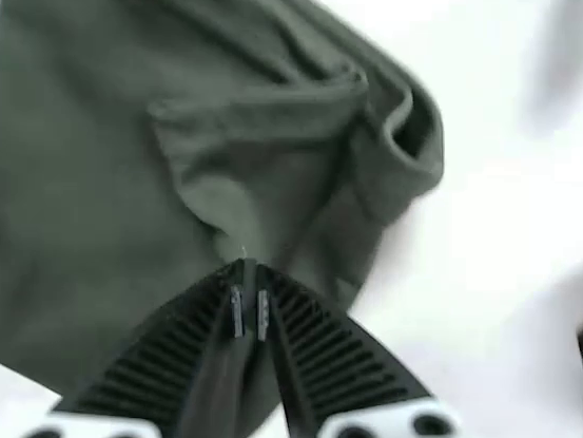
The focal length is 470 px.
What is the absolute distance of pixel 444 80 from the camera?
0.161 meters

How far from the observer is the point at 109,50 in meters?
0.156

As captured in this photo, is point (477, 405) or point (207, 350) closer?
point (207, 350)

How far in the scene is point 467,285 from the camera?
0.611ft

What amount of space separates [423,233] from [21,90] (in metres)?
0.151

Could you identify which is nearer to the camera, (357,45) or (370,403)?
(370,403)

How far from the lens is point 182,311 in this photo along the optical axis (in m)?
0.106

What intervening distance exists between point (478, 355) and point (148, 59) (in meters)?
0.168

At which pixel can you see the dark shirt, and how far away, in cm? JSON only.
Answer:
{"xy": [134, 133], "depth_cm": 16.5}

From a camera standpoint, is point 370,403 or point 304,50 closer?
point 370,403

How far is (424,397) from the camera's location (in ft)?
0.275

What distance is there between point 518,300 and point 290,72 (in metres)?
0.122

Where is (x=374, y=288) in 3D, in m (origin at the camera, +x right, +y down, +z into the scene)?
(0.033, 0.027, 0.188)

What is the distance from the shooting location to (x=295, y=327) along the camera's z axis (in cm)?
10.2

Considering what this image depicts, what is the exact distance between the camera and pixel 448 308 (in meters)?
0.190

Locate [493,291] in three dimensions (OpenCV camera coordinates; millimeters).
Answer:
(78, 28, 187)

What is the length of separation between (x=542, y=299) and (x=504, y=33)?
3.94 inches

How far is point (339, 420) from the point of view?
7.6cm
